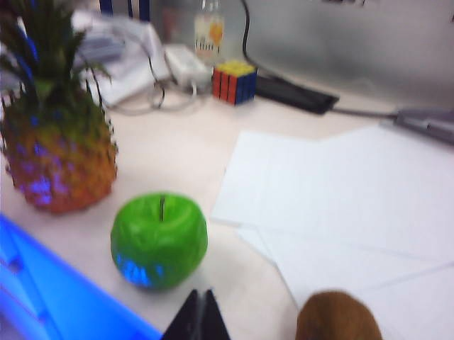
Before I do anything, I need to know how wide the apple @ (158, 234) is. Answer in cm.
I'd say 7.5 cm.
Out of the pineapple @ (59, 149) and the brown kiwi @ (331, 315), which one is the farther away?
The pineapple is farther.
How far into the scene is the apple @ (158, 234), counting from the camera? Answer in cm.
It's about 24.0 cm away.
